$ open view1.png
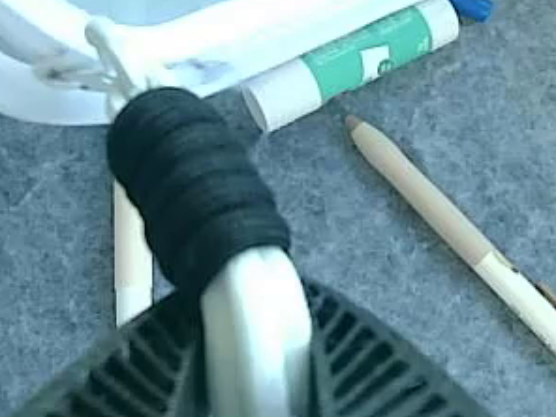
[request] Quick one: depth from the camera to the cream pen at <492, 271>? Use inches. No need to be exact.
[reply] 12
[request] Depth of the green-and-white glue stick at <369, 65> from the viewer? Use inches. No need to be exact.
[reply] 12
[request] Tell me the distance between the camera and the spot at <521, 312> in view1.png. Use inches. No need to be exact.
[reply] 12
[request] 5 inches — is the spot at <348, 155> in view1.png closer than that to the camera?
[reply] nope
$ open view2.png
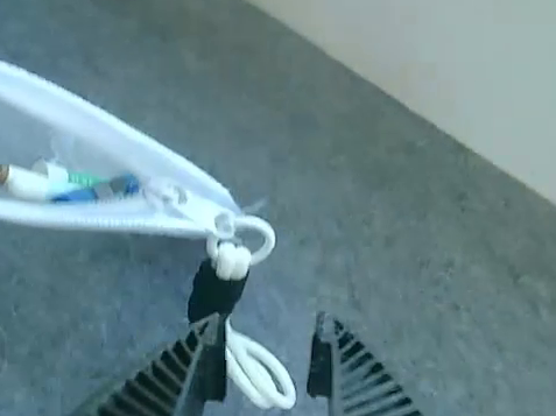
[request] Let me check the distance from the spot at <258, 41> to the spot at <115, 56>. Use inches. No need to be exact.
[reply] 6
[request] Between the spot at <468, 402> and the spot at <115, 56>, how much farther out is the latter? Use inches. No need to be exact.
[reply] 7
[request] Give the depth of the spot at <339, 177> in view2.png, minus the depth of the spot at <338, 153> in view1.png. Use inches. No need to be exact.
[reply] 5
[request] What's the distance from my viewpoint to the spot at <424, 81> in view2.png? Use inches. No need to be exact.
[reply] 20
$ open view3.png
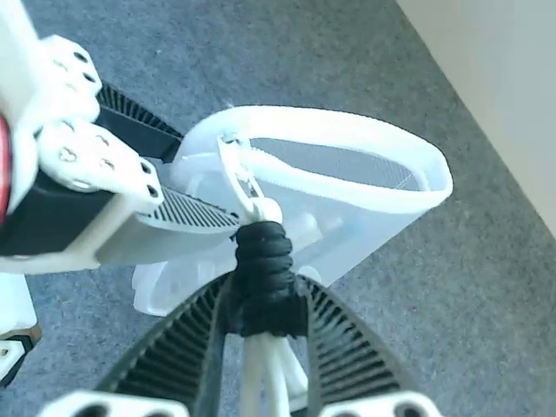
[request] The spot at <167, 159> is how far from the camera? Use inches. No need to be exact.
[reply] 8
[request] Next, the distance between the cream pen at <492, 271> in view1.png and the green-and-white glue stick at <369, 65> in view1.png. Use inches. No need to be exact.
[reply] 3
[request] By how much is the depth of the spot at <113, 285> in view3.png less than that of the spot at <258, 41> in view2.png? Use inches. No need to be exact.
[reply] 9
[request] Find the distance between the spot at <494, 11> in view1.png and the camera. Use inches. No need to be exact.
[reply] 13
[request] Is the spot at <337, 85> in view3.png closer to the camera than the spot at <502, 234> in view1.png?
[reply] nope
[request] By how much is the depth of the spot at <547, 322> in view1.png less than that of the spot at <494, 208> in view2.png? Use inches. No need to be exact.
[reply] 6
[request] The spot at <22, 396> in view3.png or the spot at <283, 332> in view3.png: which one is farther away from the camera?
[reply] spot at <22, 396> in view3.png
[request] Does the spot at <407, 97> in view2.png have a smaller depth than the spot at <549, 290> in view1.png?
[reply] nope
